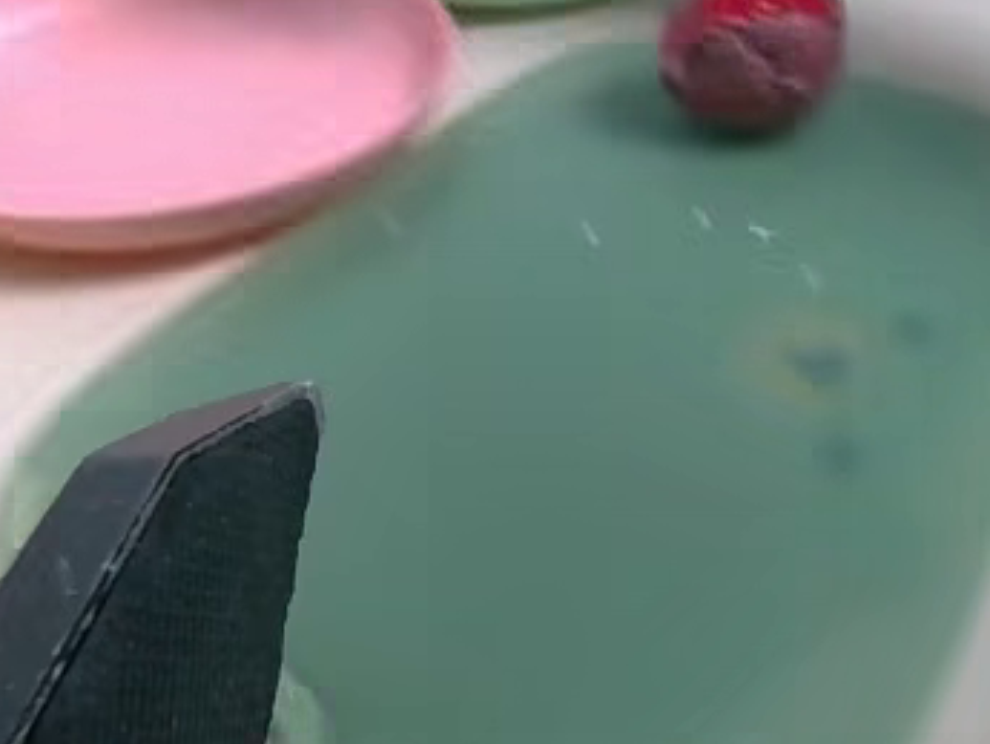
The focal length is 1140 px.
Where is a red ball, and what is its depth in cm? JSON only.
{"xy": [756, 38], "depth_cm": 33.9}
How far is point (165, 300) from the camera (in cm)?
30.4
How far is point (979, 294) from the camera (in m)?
0.312
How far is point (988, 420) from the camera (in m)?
0.275
